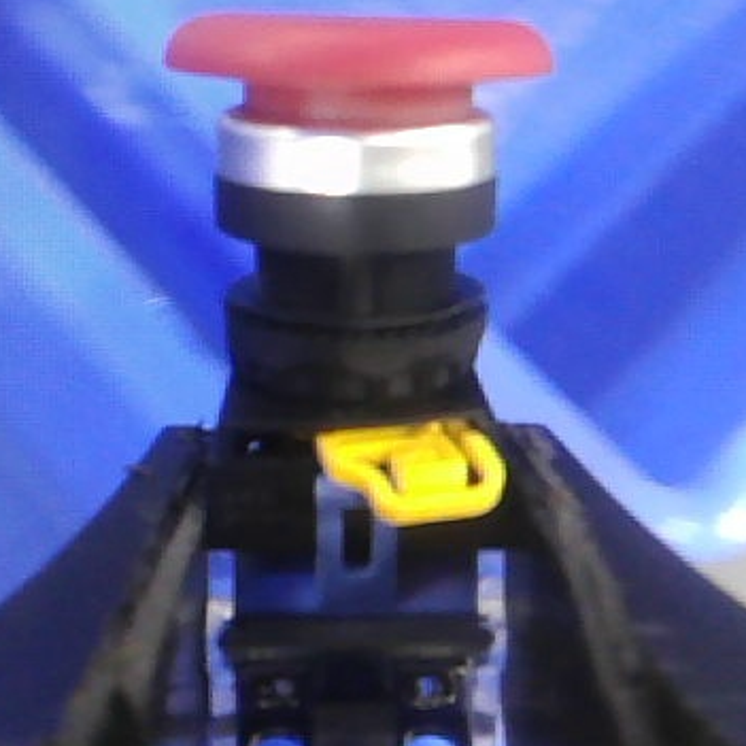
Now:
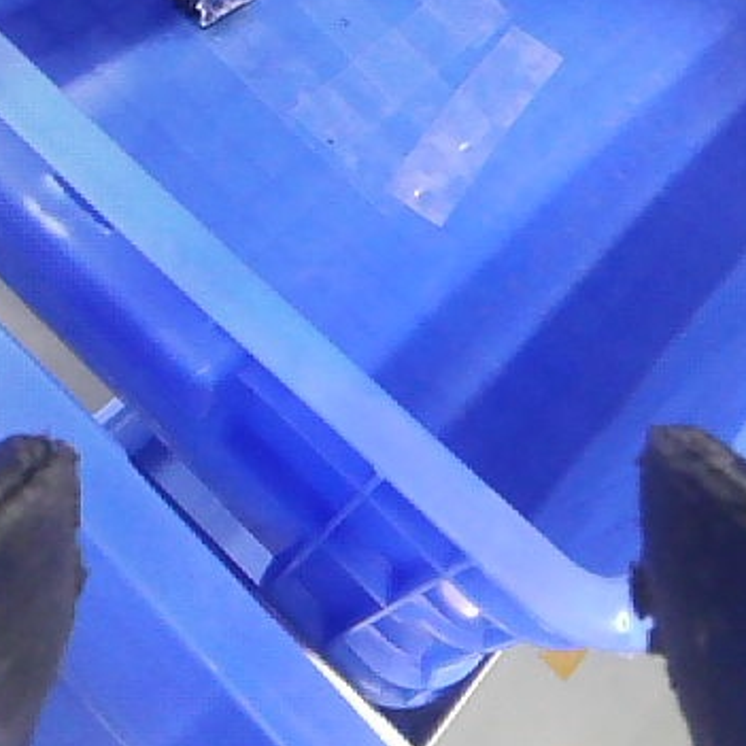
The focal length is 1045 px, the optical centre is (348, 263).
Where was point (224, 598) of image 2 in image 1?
hidden
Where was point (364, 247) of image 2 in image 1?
hidden
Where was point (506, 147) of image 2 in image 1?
[562, 66]
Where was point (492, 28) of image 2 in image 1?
out of view
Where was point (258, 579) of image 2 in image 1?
hidden
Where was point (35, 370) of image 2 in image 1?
[105, 267]
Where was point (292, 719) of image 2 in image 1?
hidden
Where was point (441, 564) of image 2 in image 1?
hidden
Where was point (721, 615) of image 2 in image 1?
on the gripper
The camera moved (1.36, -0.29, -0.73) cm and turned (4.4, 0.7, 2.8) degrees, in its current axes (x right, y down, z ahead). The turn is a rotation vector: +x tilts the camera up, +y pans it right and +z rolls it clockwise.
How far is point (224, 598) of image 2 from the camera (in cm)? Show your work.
Match in image 1: hidden, so can't triangulate
Depth ~ 21.1 cm
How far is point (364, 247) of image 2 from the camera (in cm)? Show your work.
Match in image 1: hidden, so can't triangulate
Depth ~ 45.5 cm
